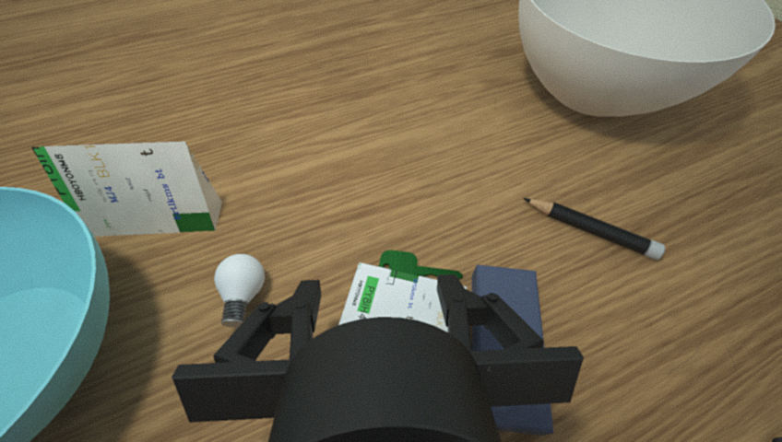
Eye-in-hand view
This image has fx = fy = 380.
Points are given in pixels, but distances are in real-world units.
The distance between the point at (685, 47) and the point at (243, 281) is 15.2 inches.
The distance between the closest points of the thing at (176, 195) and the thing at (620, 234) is 8.2 inches.
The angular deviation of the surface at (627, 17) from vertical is 34°.
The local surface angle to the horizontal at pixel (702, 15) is 72°.
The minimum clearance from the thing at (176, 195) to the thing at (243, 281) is 1.5 inches.
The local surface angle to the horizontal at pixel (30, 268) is 49°.
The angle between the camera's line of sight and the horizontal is 56°.
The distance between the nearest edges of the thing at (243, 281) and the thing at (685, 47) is 9.3 inches.
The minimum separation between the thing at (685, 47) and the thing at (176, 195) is 9.4 inches.
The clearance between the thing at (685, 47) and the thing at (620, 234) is 3.2 inches.
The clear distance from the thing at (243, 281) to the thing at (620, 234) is 6.9 inches.
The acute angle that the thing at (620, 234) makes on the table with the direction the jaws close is 31°.
